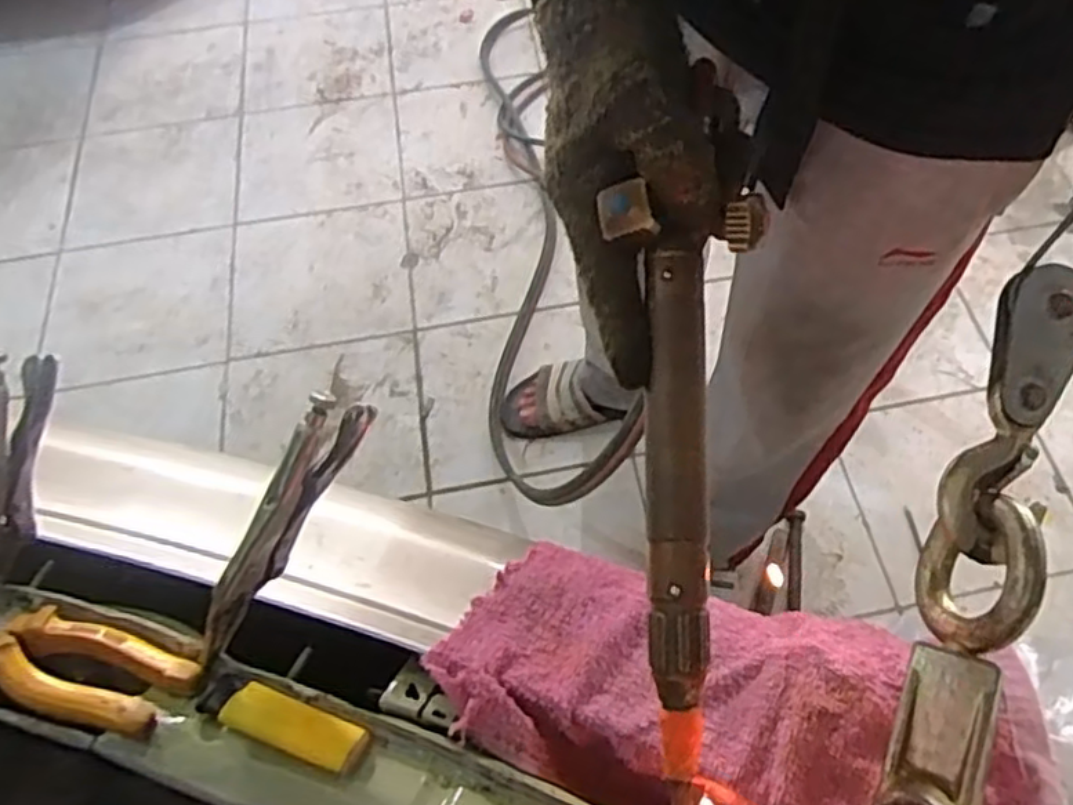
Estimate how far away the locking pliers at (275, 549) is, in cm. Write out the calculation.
Opposite edges: (362, 402), (197, 687)
Real size across the view ≈ 16.1 cm
Size in pixels = √((362 - 197)² + (687 - 402)²) = 329 px
Focal length ≈ 840 px
Distance = focal length · real size / size in pixels = 840 · 16.1 / 329 = 41.1 cm
